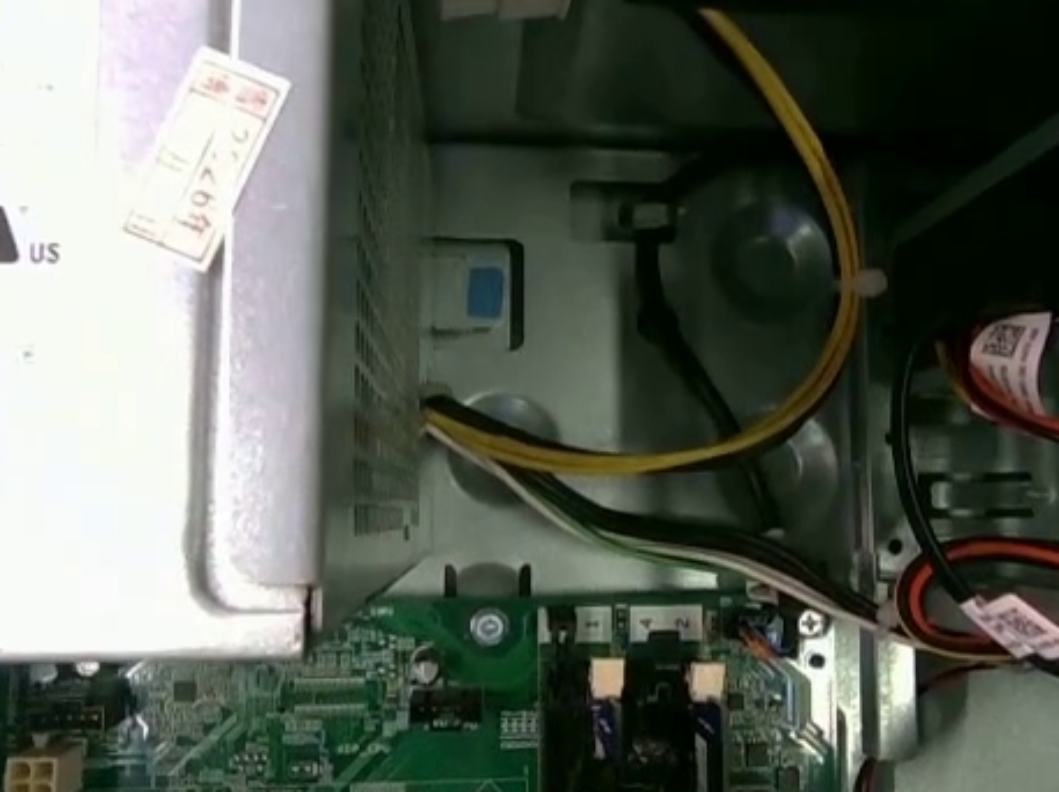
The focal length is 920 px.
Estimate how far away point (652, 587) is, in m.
0.215
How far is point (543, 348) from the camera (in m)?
0.221
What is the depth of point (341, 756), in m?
0.199
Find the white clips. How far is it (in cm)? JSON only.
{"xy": [605, 675], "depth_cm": 19.1}
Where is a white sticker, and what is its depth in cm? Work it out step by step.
Location: (205, 156)
Endpoints: (163, 246), (245, 62)
Size in the image = √((245 − 163)² + (246 − 62)²) = 201 px
Actual size ≈ 1.4 cm
Depth = focal length × actual size ÷ size in the image = 920 × 1.4 ÷ 201 = 6.4 cm
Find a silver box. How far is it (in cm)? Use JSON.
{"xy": [31, 334], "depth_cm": 6.2}
